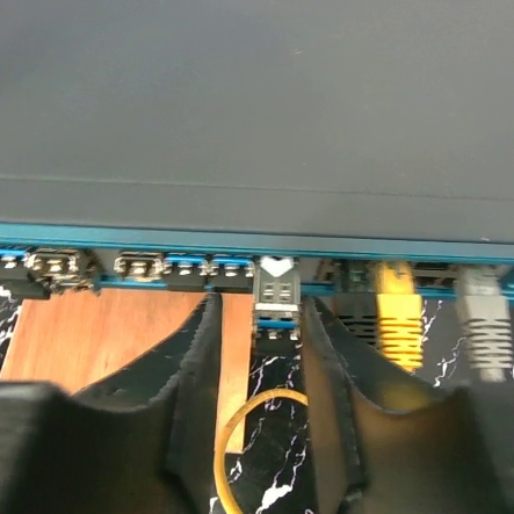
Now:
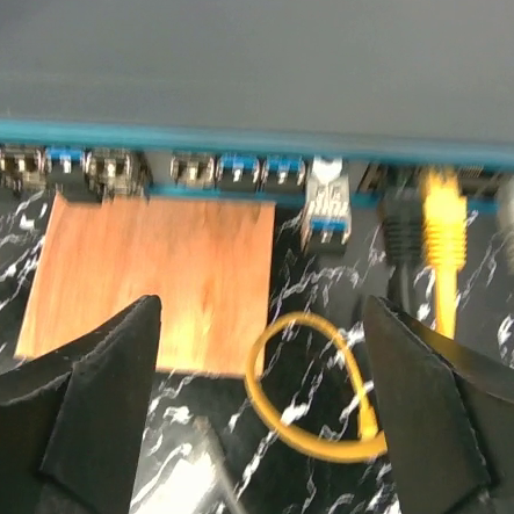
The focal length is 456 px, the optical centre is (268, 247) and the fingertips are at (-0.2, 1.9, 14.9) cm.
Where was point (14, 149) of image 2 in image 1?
out of view
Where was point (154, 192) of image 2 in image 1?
[106, 284]
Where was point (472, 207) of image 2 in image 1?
[433, 297]
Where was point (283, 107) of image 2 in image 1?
[229, 204]
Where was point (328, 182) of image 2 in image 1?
[278, 277]
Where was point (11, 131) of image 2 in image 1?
out of view
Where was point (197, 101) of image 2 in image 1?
[144, 199]
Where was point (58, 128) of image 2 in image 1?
out of view
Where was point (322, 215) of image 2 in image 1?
[271, 309]
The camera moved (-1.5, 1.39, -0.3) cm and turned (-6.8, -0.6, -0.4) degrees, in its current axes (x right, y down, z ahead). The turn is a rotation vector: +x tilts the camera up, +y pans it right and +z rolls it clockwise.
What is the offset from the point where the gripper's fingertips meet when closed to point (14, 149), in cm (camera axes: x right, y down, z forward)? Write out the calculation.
Match in image 1: out of view, so can't triangulate
Depth: about 14.1 cm
Right of the camera = (x - centre x) * depth / focal length = (14 - 268) * 14.1 / 456 = -7.9 cm
Down from the camera = (y - centre y) * depth / focal length = (149 - 247) * 14.1 / 456 = -3.0 cm
Offset = (right, down, depth) - fingertips = (-7.9, -3.0, 14.1) - (-0.2, 1.9, 14.9) = (-7.7, -4.9, -0.8) cm
If I closed now, would that point be between the fingertips? no
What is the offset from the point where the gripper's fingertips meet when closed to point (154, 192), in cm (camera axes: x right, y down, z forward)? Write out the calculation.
Match in image 1: (106, 284)
Lens distortion: small
Without the rotation = (106, 284) rotated by (6.8, 0.6, 0.4) degrees = (112, 229)
Shift in x = 112 - 154 = -42 px
Pixels from centre = 112 - 268 = -156 px
Depth = (focal length * move right - pixels from centre * move ahead) / shift = (456 * (-1.5) - (-156) * (-0.3)) / (-42) = (-684 - 46.8) / (-42) = -730.8 / (-42) = 17.4 cm
Right of the camera = (x - centre x) * depth / focal length = (154 - 268) * 17.4 / 456 = -4.3 cm
Down from the camera = (y - centre y) * depth / focal length = (192 - 247) * 17.4 / 456 = -2.1 cm
Offset = (right, down, depth) - fingertips = (-4.3, -2.1, 17.4) - (-0.2, 1.9, 14.9) = (-4.1, -4.0, 2.5) cm
If I closed now, would that point be between the fingertips? no
